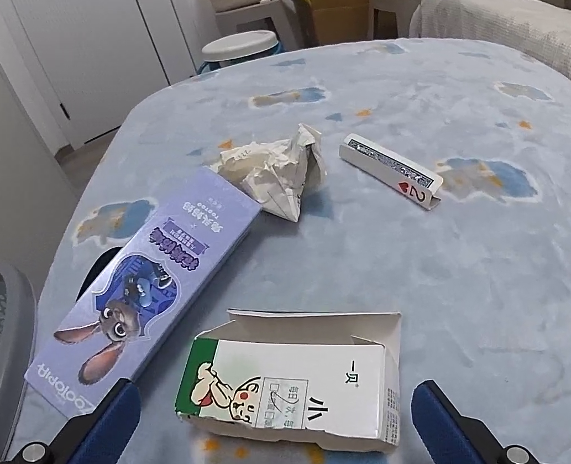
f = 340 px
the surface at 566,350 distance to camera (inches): 4.7
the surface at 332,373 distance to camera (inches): 4.5
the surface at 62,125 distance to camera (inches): 64.4
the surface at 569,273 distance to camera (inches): 5.9
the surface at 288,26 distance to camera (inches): 49.6
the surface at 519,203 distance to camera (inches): 7.7
